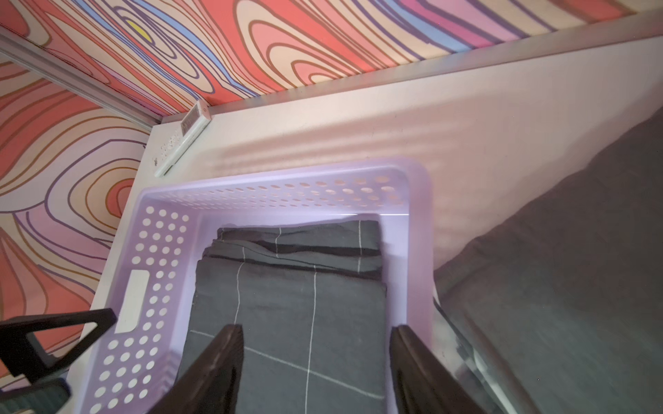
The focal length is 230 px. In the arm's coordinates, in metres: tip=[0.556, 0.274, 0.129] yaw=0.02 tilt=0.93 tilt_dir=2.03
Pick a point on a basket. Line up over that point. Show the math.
Basket: pixel (381, 190)
Going straight down, the gripper lands at: (385, 321)
Offset right in the image ≈ 0.014 m
Offset up in the image ≈ 0.081 m
Image right, in the arm's axes = (cos(yaw), sin(yaw)) = (cos(0.02), sin(0.02)) = (1.000, 0.020)
Image up, in the arm's axes = (-sin(yaw), cos(yaw)) = (-0.020, 1.000)
Move = offset right * image right + offset up * image up = 0.014 * (1.000, 0.020) + 0.081 * (-0.020, 1.000) = (0.012, 0.081) m
Goal = tip + move = (0.556, 0.274) + (0.012, 0.081) = (0.568, 0.355) m
Length of the move = sqrt(0.012^2 + 0.081^2) = 0.082 m
Lined up to begin with (within 0.02 m)? 0.082 >= 0.02, so no
